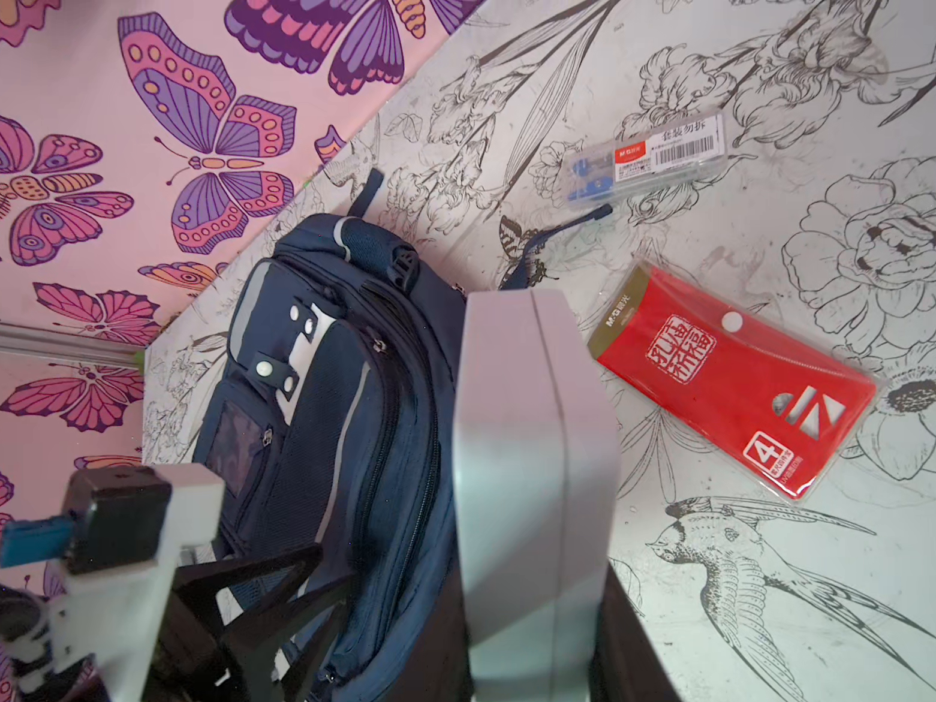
### Tell me the width of the red packet located at column 761, row 393 in the real world. Measure in cm. No need to be exact.
8 cm

### depth of the red packet located at column 761, row 393
Measure in cm. No need to be exact.
25 cm

